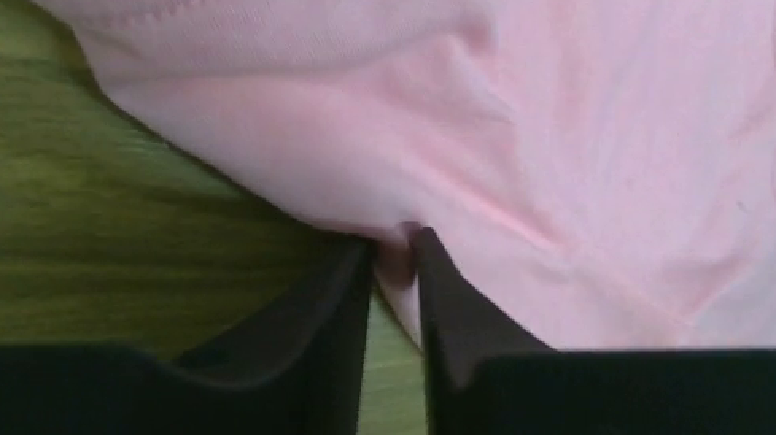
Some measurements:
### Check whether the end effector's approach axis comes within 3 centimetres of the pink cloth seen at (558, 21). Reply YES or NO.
NO

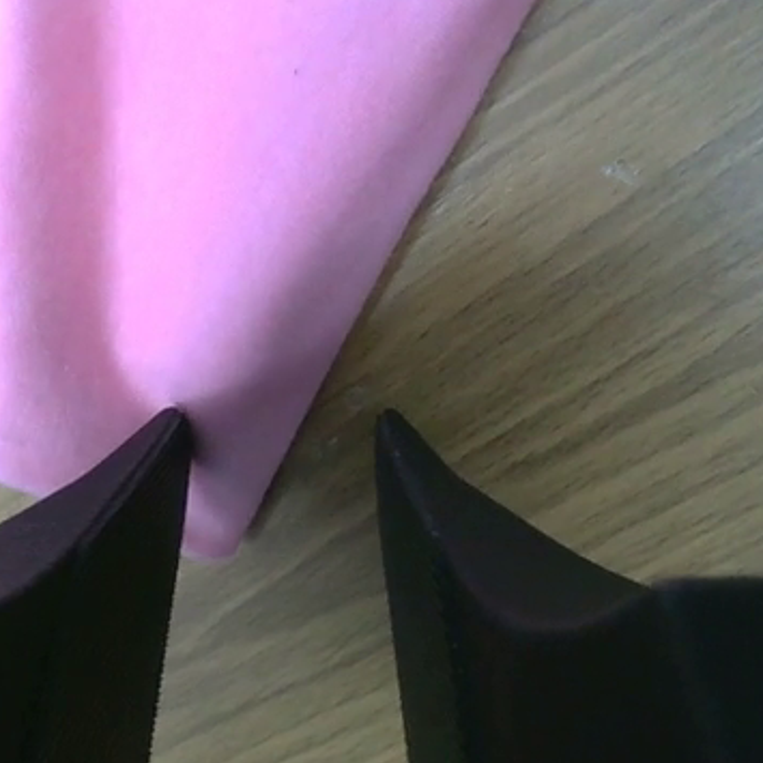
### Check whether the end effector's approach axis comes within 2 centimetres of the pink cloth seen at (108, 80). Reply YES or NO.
NO

